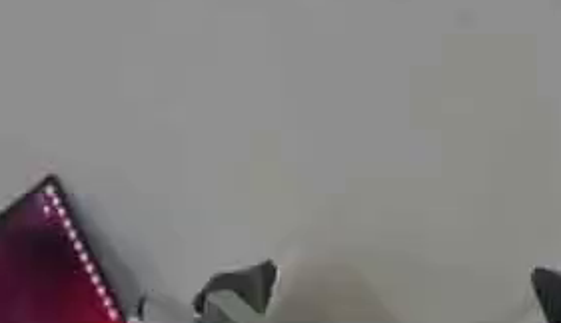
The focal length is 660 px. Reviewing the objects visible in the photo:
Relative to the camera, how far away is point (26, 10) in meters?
0.846

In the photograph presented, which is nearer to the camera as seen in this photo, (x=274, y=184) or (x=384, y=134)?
(x=384, y=134)

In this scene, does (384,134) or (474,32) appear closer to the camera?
(474,32)

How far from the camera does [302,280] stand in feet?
2.715

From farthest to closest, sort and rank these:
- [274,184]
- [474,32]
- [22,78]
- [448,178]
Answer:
[22,78] > [274,184] > [448,178] > [474,32]

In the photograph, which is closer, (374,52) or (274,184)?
(374,52)

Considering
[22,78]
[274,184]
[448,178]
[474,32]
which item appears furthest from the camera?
[22,78]

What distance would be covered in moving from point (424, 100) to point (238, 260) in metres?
0.317

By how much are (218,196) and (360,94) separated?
0.742ft

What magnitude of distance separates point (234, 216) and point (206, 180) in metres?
0.056

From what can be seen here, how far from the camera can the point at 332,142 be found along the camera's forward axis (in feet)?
2.484

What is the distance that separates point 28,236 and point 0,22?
11.09 inches

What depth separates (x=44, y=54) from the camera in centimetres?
85.6

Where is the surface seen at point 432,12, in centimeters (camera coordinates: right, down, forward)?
(16.0, -15.6, 66.9)

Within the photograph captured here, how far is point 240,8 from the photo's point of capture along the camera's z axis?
0.746 m

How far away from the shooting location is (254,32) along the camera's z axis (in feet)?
2.457

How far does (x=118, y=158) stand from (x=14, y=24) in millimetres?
209

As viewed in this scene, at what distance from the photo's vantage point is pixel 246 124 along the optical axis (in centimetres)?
78.9

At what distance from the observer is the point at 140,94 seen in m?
0.827

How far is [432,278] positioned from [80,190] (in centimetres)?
46.5

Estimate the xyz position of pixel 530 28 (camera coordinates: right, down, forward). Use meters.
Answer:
(0.255, -0.135, 0.638)

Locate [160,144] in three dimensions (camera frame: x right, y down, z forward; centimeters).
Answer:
(-14.3, -2.2, 83.8)

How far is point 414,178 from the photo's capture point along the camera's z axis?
2.414ft
